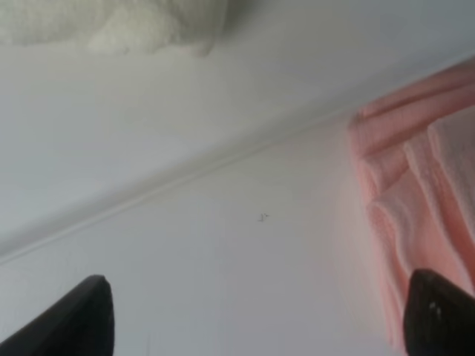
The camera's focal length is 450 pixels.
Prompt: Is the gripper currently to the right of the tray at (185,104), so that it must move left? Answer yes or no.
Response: yes

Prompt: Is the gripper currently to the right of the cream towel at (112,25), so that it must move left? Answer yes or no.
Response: yes

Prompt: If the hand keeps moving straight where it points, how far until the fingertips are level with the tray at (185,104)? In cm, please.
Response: 7.2 cm

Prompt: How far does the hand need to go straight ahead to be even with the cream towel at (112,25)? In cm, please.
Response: 2.8 cm

